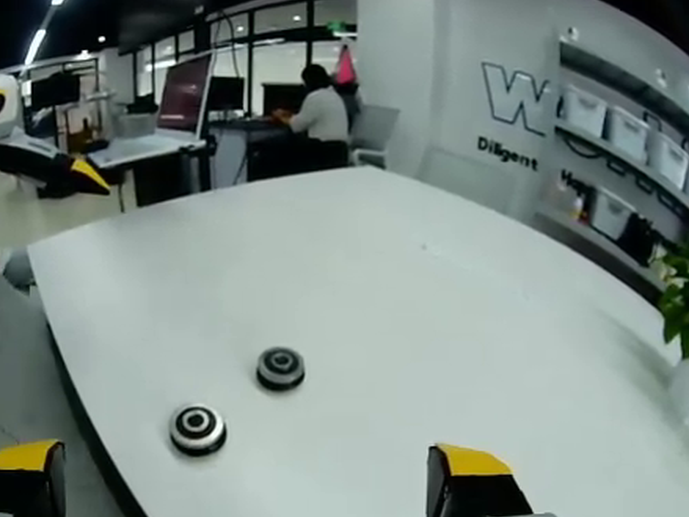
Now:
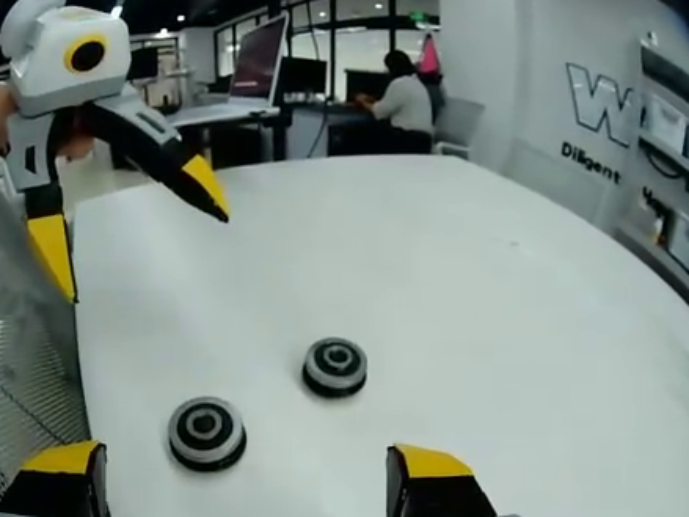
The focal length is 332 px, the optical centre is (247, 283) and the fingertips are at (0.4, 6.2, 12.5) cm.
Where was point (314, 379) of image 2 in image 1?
[266, 379]
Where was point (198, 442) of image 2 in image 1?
[193, 434]
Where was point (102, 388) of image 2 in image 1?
[95, 401]
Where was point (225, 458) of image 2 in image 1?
[213, 444]
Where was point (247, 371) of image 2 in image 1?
[206, 377]
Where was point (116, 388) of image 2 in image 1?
[107, 400]
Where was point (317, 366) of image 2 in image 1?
[268, 369]
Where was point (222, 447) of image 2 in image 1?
[210, 436]
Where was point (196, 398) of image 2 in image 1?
[184, 404]
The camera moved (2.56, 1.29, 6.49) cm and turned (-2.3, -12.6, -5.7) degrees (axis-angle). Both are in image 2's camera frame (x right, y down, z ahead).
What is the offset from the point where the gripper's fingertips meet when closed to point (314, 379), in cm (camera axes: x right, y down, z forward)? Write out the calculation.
Match in image 1: (266, 379)
Lens distortion: too large to triangulate
Depth by eye ≈ 20.5 cm
Right of the camera ≈ 4.3 cm
Down from the camera ≈ 6.2 cm
Offset = (right, down, depth) - fingertips = (4.3, 6.2, 20.5) - (0.4, 6.2, 12.5) = (3.9, 0.0, 8.0) cm
If I closed now, would that point be between the fingertips? no
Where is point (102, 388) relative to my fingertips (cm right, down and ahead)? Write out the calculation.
Match in image 1: (95, 401)
Lens distortion: too large to triangulate
Depth by eye ≈ 21.0 cm
Right of the camera ≈ -10.2 cm
Down from the camera ≈ 7.4 cm
Offset = (right, down, depth) - fingertips = (-10.2, 7.4, 21.0) - (0.4, 6.2, 12.5) = (-10.6, 1.2, 8.5) cm
If I closed now, would that point be between the fingertips? no
